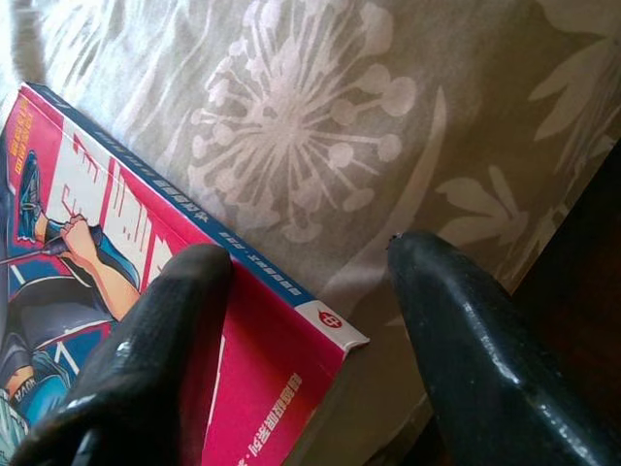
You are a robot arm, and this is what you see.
Is point column 447, row 36 nearer to the camera than the cover at pixel column 108, row 262, or the other way round?
Options: point column 447, row 36 | the cover at pixel column 108, row 262
point column 447, row 36
Find the distance between point column 530, row 189 and the camera.
Options: 0.213 m | 0.078 m | 0.128 m
0.128 m
Is point column 425, row 94 in front of point column 64, row 36, as seen from the camera?
Options: No | Yes
Yes
Give the depth of point column 396, row 189 relative to the camera.
Options: 0.194 m | 0.118 m
0.118 m
I'd like to know the distance between the cover at pixel column 108, row 262 and point column 64, row 36.
Options: 0.113 m | 0.074 m | 0.174 m
0.174 m
Report the depth value at point column 343, row 158.
Options: 0.069 m | 0.205 m | 0.354 m | 0.119 m
0.119 m
Length of the straight line joining point column 328, row 151 and point column 343, row 158? Answer in metres.
0.005 m
Compute the depth of point column 328, row 151 in camera coordinates.
Options: 0.037 m | 0.067 m | 0.120 m | 0.216 m
0.120 m
